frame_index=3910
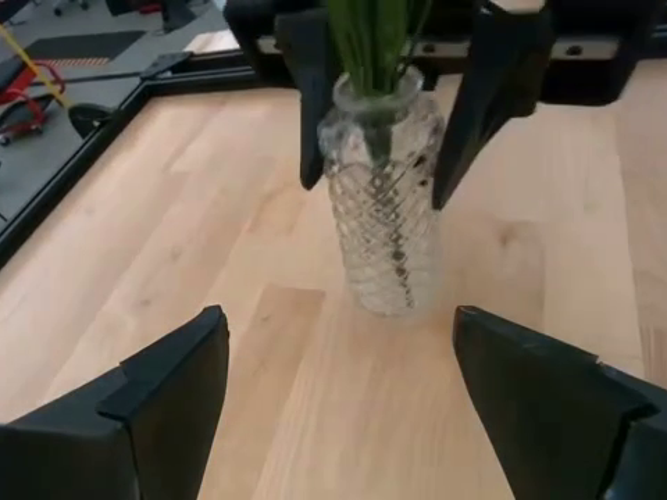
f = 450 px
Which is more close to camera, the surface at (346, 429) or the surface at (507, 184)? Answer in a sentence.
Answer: That's the surface at (346, 429).
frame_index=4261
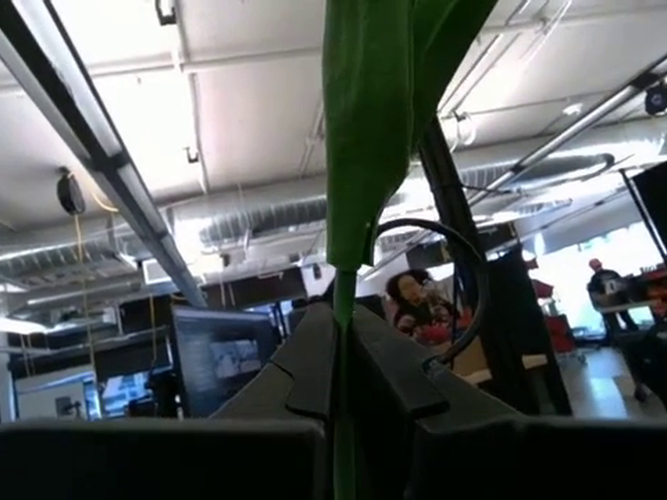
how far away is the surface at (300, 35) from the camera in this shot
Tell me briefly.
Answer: Somewhere near 258.0 centimetres.
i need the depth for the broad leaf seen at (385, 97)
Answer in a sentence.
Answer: That's 8.8 centimetres.
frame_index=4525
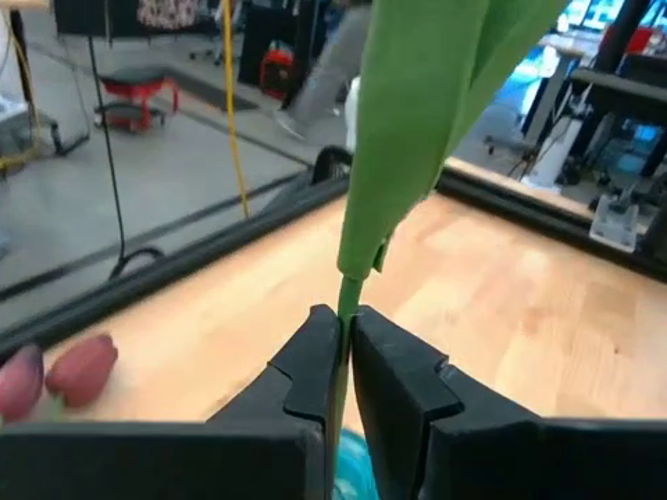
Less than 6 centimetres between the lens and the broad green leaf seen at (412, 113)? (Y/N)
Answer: N
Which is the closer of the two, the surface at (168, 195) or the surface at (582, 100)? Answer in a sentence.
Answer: I'd say the surface at (582, 100).
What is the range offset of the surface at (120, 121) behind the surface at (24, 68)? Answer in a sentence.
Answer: The surface at (120, 121) sits 38.4 centimetres further back.
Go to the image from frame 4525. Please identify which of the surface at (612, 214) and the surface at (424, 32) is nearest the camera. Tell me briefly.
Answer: Closer: the surface at (424, 32)
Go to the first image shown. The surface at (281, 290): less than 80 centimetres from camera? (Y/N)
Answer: Y
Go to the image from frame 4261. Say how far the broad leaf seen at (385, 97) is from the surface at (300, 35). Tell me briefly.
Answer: approx 277.3 centimetres
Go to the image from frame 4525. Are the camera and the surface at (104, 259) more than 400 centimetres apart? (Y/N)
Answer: N
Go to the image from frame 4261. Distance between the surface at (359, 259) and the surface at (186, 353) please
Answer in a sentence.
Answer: It comes to 102.7 centimetres.
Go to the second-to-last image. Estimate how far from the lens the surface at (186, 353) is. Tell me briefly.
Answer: Roughly 103.0 centimetres.
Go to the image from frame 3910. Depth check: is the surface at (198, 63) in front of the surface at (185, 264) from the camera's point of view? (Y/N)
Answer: N
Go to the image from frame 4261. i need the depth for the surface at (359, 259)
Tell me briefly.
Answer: Somewhere near 9.5 centimetres.
